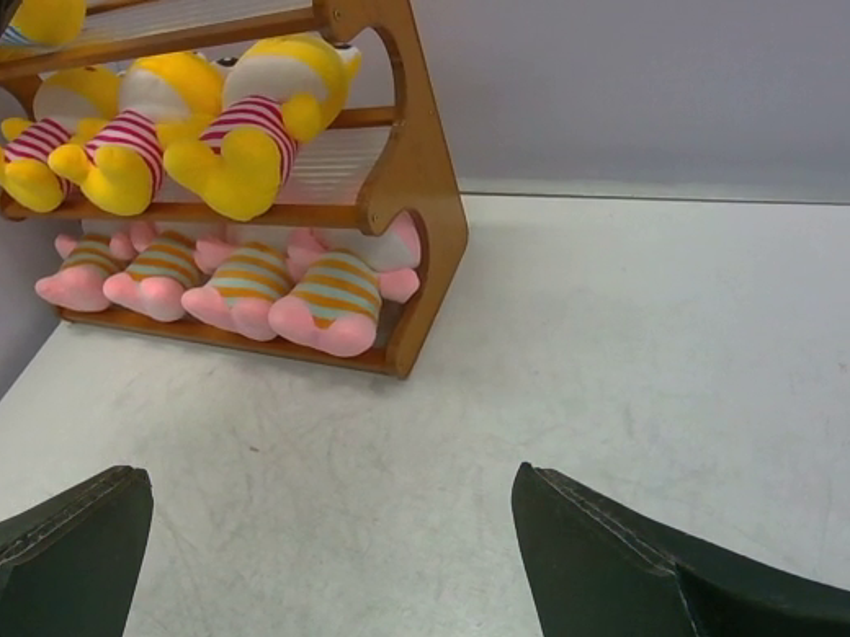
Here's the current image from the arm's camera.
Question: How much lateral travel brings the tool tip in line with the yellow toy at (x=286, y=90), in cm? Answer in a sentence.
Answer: The TCP must translate sideways to align with the yellow toy at (x=286, y=90), by 3.3 centimetres left.

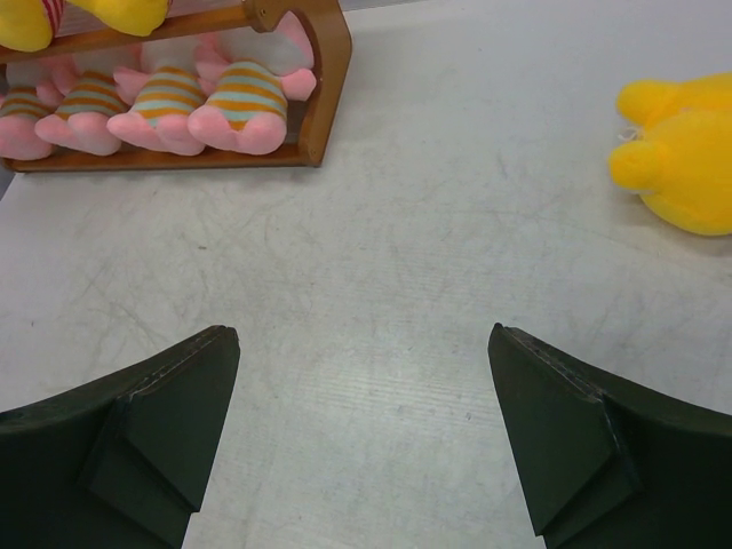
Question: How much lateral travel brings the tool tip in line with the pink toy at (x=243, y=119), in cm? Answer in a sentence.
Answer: The TCP must translate sideways to align with the pink toy at (x=243, y=119), by 11.4 centimetres left.

